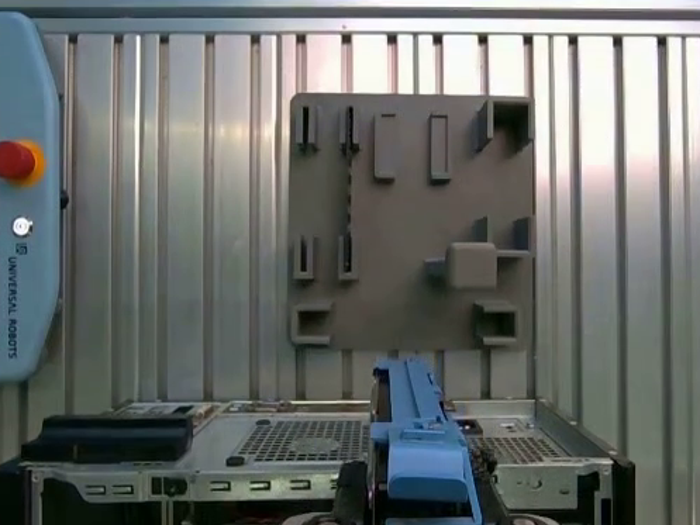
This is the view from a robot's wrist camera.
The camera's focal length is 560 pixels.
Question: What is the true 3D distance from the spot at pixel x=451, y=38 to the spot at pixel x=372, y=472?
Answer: Approximately 42.6 centimeters

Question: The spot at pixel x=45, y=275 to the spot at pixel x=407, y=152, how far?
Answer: Approximately 30.4 centimeters

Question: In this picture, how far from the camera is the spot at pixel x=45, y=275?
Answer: Approximately 44.5 centimeters

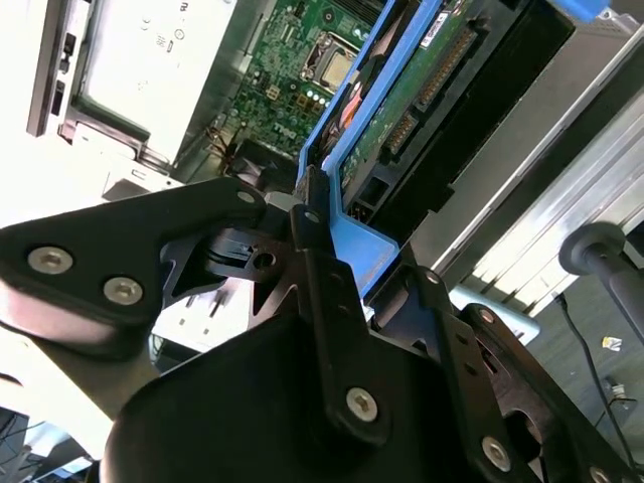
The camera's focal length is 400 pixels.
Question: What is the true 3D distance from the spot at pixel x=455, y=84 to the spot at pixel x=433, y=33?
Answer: Approximately 2.4 centimeters

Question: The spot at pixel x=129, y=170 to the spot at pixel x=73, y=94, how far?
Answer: Approximately 6.3 centimeters

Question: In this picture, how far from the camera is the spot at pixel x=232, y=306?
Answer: Approximately 59.4 centimeters

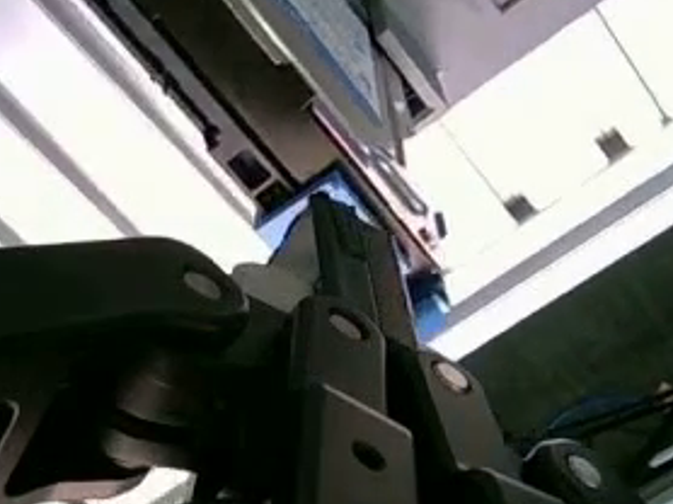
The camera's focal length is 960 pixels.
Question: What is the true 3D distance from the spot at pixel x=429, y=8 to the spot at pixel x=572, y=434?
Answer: Approximately 113.1 centimeters

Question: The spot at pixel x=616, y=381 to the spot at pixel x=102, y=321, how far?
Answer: Approximately 138.2 centimeters

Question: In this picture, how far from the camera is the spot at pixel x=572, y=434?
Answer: Approximately 135.9 centimeters

